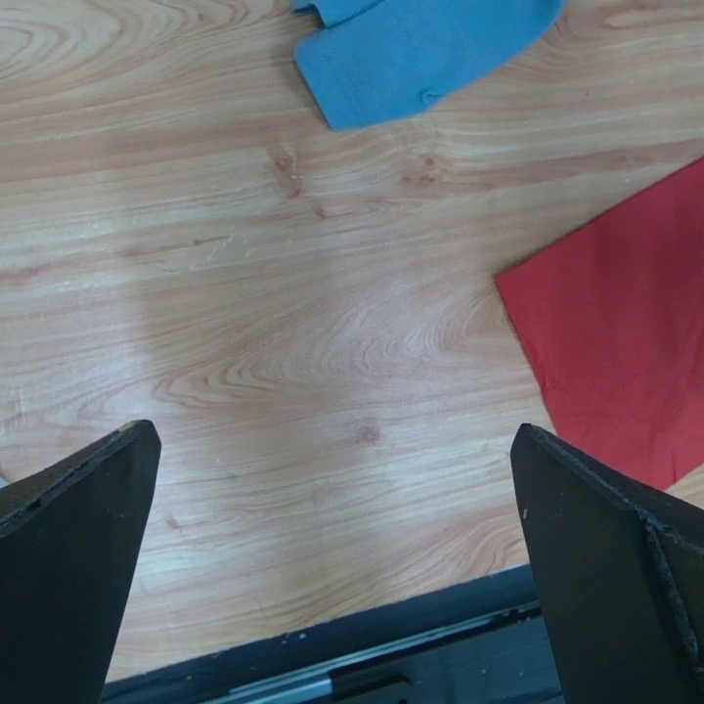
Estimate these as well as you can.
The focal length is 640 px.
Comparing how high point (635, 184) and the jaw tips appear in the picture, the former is higher.
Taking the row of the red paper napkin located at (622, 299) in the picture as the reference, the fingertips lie below it.
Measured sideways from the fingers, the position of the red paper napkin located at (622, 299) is 19.7 cm right.
